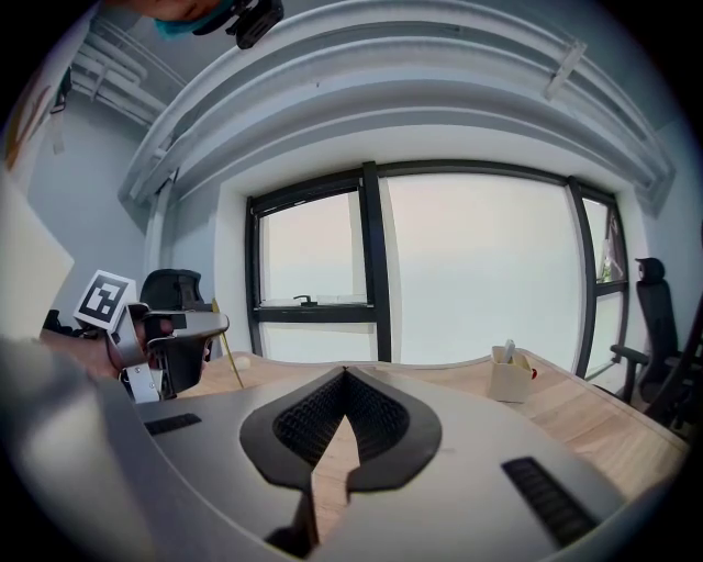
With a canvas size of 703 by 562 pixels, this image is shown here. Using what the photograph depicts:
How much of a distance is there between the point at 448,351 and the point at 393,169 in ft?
3.692

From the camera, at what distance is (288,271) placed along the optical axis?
105.1 centimetres

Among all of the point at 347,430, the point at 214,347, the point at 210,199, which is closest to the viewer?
the point at 347,430

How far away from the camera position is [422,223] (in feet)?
2.901

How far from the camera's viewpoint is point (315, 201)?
3.288ft

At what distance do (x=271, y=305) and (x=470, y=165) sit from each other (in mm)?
1571

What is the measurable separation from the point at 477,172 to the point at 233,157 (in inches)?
62.31

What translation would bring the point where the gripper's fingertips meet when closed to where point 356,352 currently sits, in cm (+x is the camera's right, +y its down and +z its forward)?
(3.6, 36.2, 83.8)

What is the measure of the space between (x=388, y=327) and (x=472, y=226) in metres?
0.764

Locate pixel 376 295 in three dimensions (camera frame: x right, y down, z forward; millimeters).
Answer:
(126, 65, 842)

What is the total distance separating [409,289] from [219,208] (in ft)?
4.044

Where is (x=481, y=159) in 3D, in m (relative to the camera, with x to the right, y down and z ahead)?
(0.818, -0.779, 0.742)

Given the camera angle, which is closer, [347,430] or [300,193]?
[347,430]

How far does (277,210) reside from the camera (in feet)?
3.330

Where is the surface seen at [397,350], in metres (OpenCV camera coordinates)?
(0.259, 0.385, 0.892)

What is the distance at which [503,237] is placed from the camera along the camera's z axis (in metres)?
0.776

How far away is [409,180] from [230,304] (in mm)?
1328

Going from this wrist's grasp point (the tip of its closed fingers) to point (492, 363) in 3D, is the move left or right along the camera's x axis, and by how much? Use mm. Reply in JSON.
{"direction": "right", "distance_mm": 349}

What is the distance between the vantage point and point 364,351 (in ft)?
3.069

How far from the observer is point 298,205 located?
39.99 inches

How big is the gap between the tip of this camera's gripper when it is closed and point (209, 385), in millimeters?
626

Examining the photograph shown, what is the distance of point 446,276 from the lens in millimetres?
857

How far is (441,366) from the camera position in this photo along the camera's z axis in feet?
1.663

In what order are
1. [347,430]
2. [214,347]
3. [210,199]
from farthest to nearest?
1. [210,199]
2. [214,347]
3. [347,430]

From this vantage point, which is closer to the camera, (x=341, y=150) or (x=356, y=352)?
(x=341, y=150)

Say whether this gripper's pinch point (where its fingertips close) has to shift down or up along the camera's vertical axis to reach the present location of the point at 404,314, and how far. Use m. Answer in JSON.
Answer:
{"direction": "down", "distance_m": 0.124}

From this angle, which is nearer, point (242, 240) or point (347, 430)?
point (347, 430)
